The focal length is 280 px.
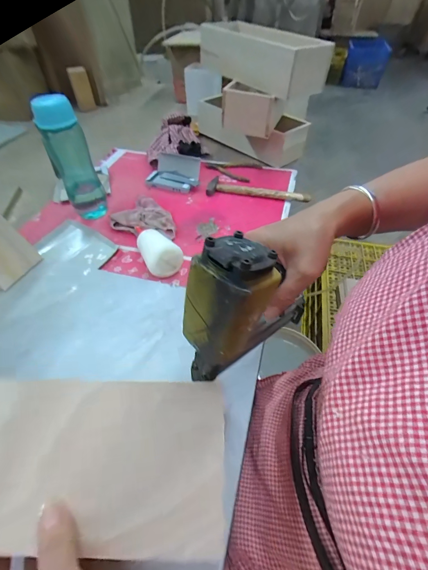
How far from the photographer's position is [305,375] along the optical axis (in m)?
0.397

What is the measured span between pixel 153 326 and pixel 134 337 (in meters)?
0.031

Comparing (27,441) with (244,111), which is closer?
(27,441)

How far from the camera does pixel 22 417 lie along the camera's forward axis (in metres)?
0.255

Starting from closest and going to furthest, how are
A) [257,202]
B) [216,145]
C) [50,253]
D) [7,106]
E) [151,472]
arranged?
1. [151,472]
2. [50,253]
3. [257,202]
4. [216,145]
5. [7,106]

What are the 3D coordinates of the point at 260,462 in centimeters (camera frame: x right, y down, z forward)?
(5.3, 20.4, 32.9)

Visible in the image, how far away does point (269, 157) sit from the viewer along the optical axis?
0.787 meters

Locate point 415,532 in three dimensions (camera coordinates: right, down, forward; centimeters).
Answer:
(8.4, 10.4, 12.0)

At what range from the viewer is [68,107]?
508 millimetres

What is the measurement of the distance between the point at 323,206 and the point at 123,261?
0.394m

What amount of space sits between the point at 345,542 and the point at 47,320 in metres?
0.446

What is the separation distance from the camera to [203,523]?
0.210 m

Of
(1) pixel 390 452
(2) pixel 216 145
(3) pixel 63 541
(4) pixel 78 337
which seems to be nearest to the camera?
(1) pixel 390 452

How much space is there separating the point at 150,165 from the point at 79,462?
0.738m

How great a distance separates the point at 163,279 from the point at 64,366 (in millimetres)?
205

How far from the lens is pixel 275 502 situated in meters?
0.292

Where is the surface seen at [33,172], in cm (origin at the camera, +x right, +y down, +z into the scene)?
(-54.3, -34.1, 85.9)

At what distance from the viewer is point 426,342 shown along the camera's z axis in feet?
0.524

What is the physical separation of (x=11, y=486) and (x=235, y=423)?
8.75 inches

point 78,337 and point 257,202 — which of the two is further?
point 257,202

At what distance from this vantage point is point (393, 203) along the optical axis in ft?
0.989

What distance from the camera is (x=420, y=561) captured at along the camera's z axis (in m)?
0.115

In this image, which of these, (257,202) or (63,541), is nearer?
(63,541)
